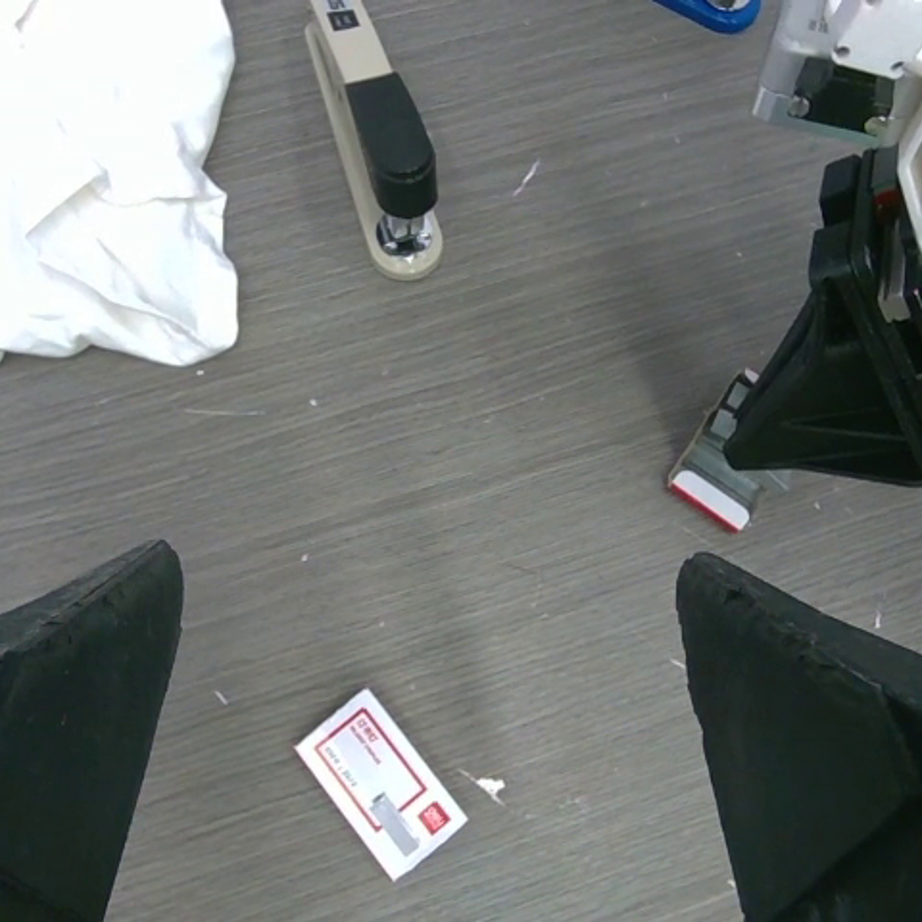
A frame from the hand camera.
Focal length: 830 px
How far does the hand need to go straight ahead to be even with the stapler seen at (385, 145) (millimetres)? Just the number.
244
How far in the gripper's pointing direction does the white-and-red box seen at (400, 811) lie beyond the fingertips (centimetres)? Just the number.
2.6
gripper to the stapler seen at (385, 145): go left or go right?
left
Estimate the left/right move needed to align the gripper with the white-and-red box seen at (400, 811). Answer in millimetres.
12 left
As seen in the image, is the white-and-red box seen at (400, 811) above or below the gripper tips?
below
